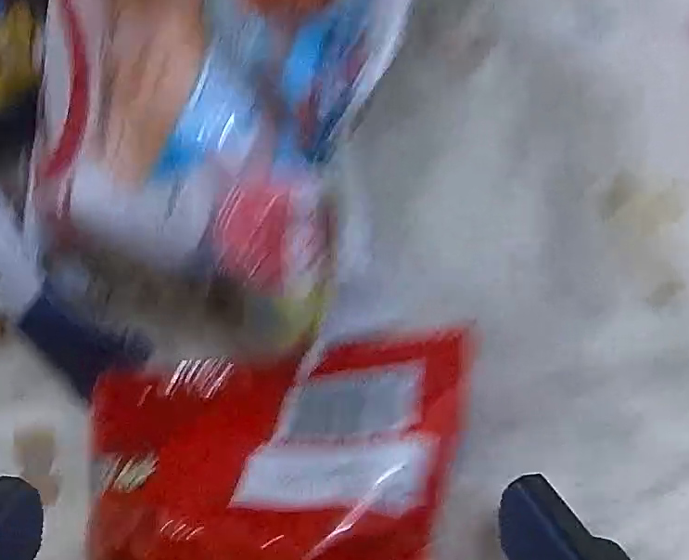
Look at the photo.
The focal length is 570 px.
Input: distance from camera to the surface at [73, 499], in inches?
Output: 6
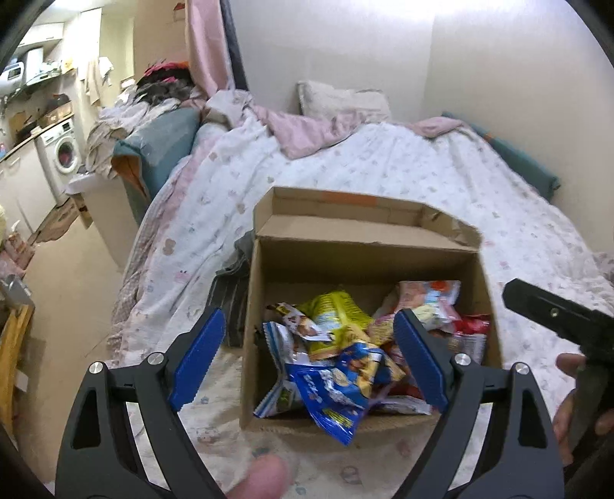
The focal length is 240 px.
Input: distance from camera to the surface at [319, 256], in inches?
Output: 10
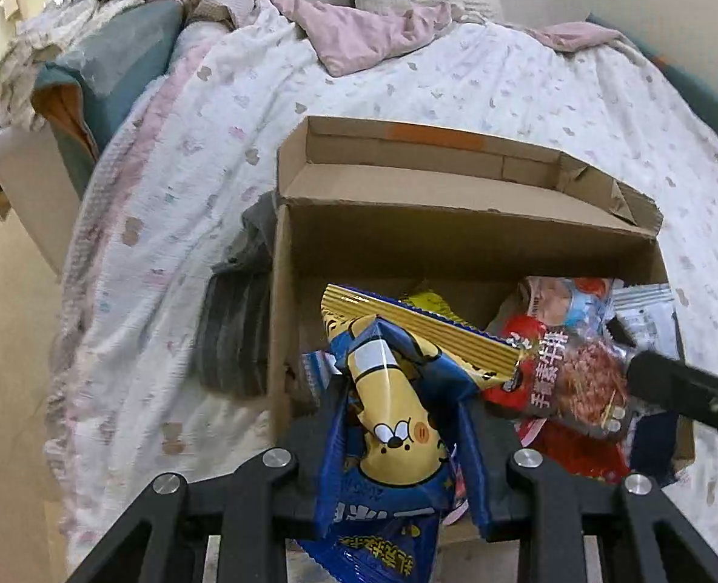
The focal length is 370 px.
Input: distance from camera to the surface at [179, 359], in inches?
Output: 11
